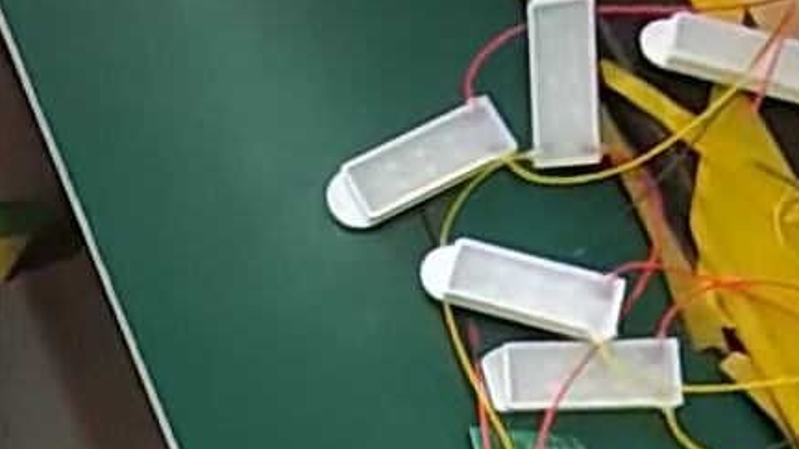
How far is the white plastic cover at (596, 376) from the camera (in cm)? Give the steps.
Opposite edges: (482, 378), (681, 373)
Real span ≈ 5.8 cm
Span in the image = √((681 − 482)² + (378 − 373)²) = 199 px
Focal length ≈ 1230 px
Depth = focal length × real span / span in the image = 1230 × 5.8 / 199 = 35.8 cm
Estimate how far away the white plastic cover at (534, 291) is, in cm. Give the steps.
Opposite edges: (420, 264), (620, 313)
Real span ≈ 6.0 cm
Span in the image = √((620 − 420)² + (313 − 264)²) = 206 px
Depth = focal length × real span / span in the image = 1230 × 6.0 / 206 = 35.8 cm
